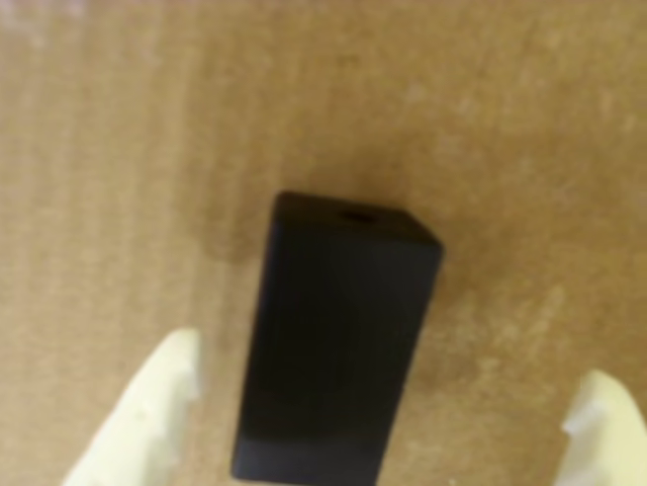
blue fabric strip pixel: blue fabric strip not visible
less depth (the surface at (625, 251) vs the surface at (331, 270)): the surface at (331, 270)
